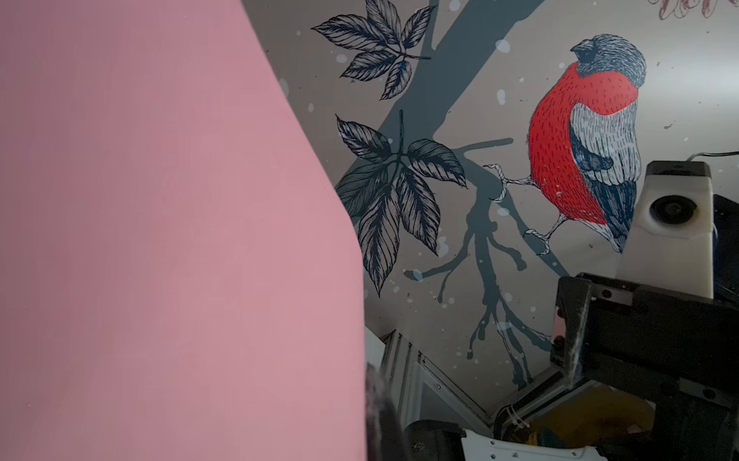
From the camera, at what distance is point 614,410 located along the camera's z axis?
0.662 metres

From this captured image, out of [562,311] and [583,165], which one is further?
[583,165]

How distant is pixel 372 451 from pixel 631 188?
676 mm

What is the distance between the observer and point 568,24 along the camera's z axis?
0.506 meters

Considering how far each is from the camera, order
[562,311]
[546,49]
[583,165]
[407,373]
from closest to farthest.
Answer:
1. [562,311]
2. [546,49]
3. [583,165]
4. [407,373]

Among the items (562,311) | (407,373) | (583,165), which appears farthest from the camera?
(407,373)

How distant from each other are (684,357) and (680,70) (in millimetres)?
489

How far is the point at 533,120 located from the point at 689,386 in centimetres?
44.1

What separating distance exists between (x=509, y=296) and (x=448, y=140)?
12.82 inches

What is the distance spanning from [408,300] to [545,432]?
36.9 centimetres

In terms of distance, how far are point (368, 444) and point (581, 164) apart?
2.090ft

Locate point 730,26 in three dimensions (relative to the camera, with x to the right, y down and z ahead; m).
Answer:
(0.522, -0.277, 0.465)

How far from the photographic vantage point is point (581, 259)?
62.8 centimetres

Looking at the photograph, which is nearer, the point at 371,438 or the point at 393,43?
the point at 371,438

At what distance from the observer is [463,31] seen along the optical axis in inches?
21.27

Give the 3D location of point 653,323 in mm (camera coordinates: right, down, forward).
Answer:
(194, 59, 234)

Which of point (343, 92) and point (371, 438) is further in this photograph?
point (343, 92)

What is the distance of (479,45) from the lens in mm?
543

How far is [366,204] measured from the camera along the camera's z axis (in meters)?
0.689

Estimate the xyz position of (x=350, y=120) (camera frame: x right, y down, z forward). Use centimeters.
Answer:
(-3.7, -20.5, 63.5)

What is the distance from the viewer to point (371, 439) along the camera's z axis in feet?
0.255

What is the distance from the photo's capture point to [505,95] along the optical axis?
561mm

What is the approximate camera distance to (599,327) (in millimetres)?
255
